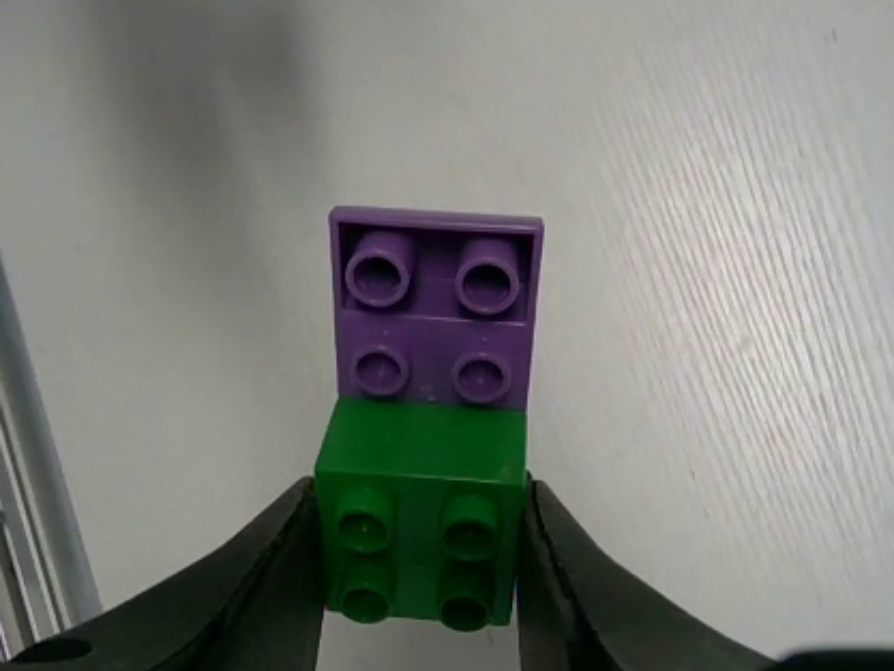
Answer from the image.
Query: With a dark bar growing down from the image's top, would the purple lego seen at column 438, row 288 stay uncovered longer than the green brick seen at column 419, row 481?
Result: no
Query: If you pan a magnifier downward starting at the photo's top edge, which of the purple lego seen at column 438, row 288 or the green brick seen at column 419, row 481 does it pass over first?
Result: the purple lego
